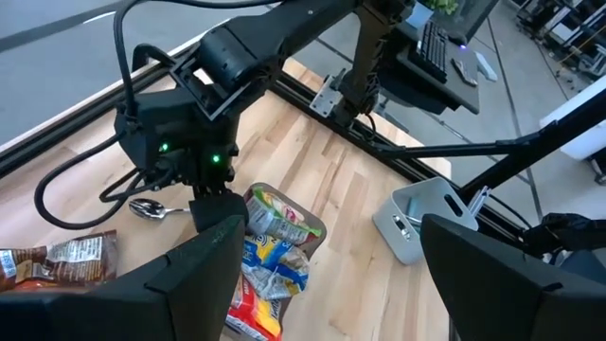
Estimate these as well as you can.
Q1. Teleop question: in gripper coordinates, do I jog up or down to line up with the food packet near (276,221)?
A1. The gripper should go down.

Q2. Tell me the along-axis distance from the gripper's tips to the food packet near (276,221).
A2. 26.2cm from the fingertips.

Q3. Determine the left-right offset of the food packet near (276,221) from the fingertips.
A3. Best guess: 4.9cm left.

